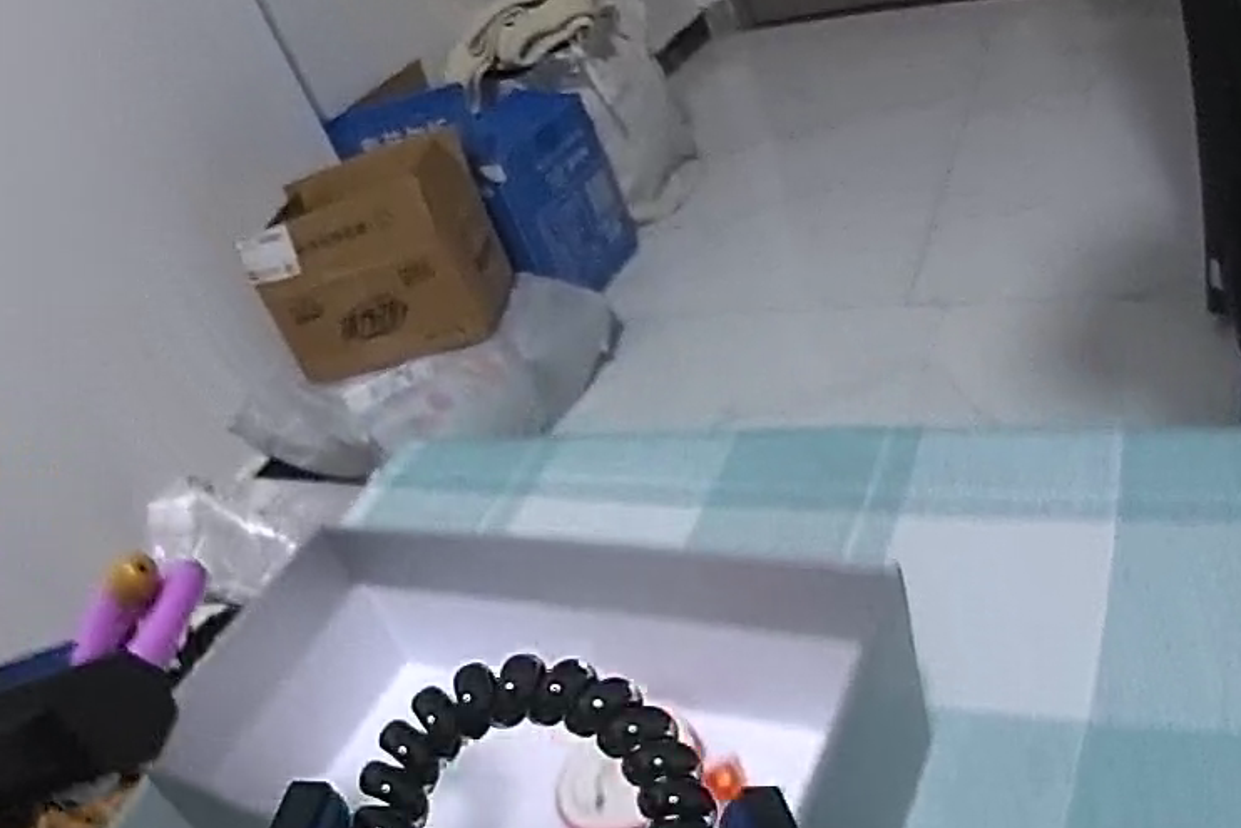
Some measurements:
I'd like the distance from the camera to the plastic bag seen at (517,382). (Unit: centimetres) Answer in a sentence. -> The estimated depth of the plastic bag seen at (517,382) from the camera is 118.8 centimetres.
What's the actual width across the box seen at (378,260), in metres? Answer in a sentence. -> The true width of the box seen at (378,260) is 0.290 metres.
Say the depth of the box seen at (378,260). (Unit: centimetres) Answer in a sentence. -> The box seen at (378,260) appears at a camera distance of 116.0 centimetres.
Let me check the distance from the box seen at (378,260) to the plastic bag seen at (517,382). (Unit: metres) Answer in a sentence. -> A string stretched from the box seen at (378,260) to the plastic bag seen at (517,382) would measure 0.217 metres.
